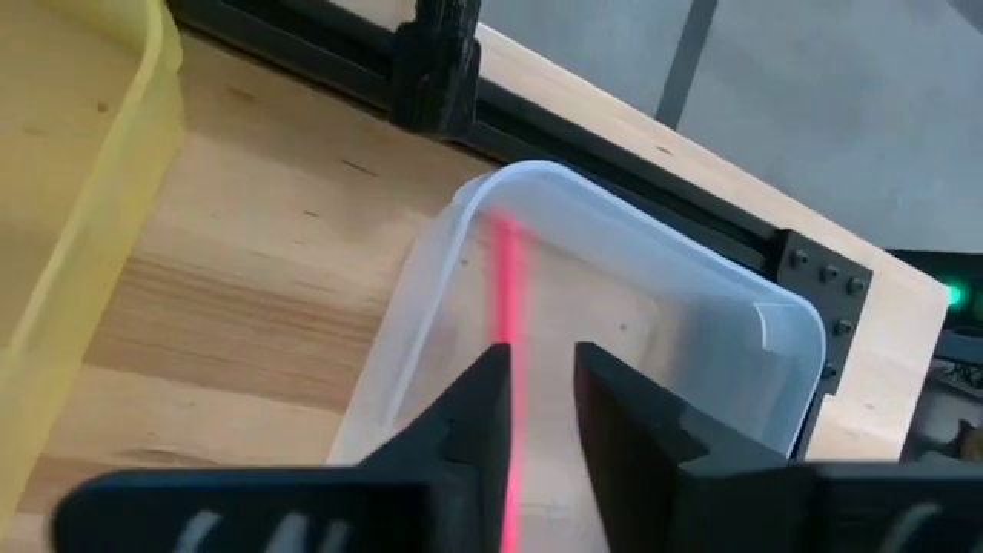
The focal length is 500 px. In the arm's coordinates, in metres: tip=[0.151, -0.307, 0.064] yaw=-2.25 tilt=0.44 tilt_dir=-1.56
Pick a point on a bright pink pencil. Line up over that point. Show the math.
Bright pink pencil: pixel (507, 291)
Going straight down, the gripper lands at: (457, 313)
Error right in the image ≈ 0.019 m
Error up in the image ≈ 0.008 m
Image right, in the arm's axes = (cos(yaw), sin(yaw)) = (cos(-2.25), sin(-2.25)) = (-0.628, -0.778)
Image up, in the arm's axes = (-sin(yaw), cos(yaw)) = (0.778, -0.628)
Move = error right × image right + error up × image up = 0.019 × (-0.628, -0.778) + 0.008 × (0.778, -0.628) = (-0.006, -0.020) m
Goal = tip + move = (0.151, -0.307) + (-0.006, -0.020) = (0.145, -0.327) m
Length of the move = √((-0.006)² + (-0.020)²) = 0.021 m
Lined up before moving (within 0.02 m)? 0.021 ≥ 0.02, so no
